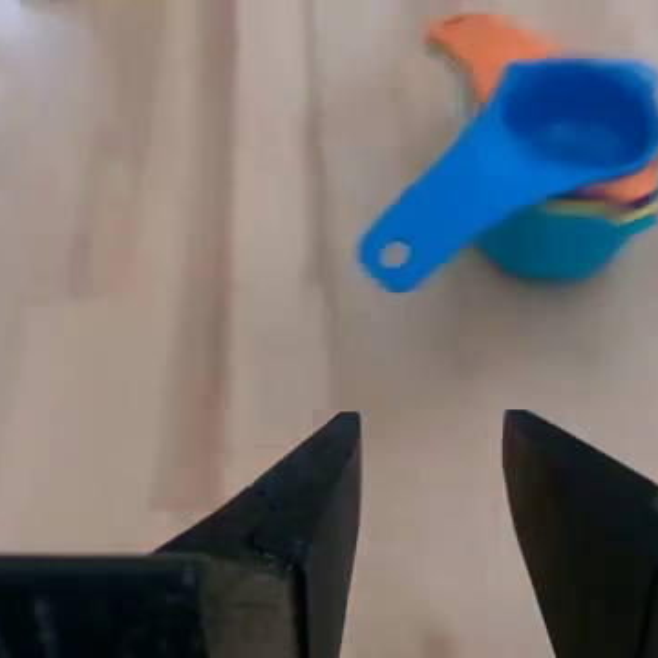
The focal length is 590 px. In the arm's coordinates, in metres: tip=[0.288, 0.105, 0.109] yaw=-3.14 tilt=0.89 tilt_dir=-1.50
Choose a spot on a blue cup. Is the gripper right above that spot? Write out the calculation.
Blue cup: at (571, 121)
Going straight down, the gripper lands at: (428, 549)
Offset right in the picture ≈ 0.067 m
Offset up in the picture ≈ 0.165 m
Picture right, in the arm's axes = (cos(yaw), sin(yaw)) = (cos(-3.14), sin(-3.14)) = (-1.000, -0.002)
Picture up, in the arm's axes = (-sin(yaw), cos(yaw)) = (0.002, -1.000)
Move = offset right * picture right + offset up * picture up = 0.067 * (-1.000, -0.002) + 0.165 * (0.002, -1.000) = (-0.067, -0.165) m
New position = tip + move = (0.288, 0.105) + (-0.067, -0.165) = (0.221, -0.060) m
Distance to move = sqrt((-0.067)^2 + (-0.165)^2) = 0.178 m
Lined up (within 0.02 m)? 0.178 >= 0.02, so no
